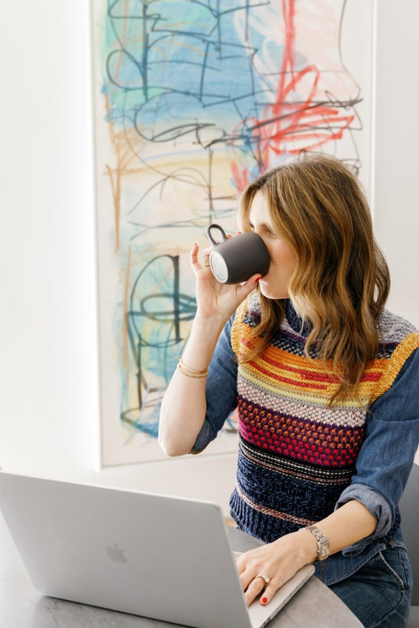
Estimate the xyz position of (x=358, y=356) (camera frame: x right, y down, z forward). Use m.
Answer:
(0.28, 0.08, 1.35)

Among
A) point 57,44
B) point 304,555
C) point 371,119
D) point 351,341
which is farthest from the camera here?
point 371,119

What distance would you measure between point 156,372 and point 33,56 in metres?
1.14

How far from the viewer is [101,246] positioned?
2.45 meters

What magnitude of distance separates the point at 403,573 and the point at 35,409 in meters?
1.53

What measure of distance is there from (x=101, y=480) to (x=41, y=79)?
1.39 meters

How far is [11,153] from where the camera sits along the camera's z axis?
92.1 inches

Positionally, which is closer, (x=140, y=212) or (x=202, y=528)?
(x=202, y=528)

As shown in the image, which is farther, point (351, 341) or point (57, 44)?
point (57, 44)

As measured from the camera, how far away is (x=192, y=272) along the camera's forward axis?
259 centimetres

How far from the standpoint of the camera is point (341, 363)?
1347 mm

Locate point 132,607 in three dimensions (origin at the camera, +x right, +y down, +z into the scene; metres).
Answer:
(-0.09, 0.36, 0.89)

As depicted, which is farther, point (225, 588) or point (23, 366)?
point (23, 366)

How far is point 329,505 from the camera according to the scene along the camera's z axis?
1.34 m

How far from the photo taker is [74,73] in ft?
7.83

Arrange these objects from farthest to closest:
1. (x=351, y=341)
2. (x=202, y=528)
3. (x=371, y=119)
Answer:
1. (x=371, y=119)
2. (x=351, y=341)
3. (x=202, y=528)

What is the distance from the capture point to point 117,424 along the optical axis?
2547mm

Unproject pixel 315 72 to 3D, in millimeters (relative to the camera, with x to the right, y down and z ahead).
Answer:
(393, -892, 2673)

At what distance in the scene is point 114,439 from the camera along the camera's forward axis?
2552mm

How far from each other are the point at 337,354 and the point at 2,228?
55.4 inches

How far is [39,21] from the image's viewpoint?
7.60 feet

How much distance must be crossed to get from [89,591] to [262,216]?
2.47 ft

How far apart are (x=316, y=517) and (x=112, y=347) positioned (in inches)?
51.6
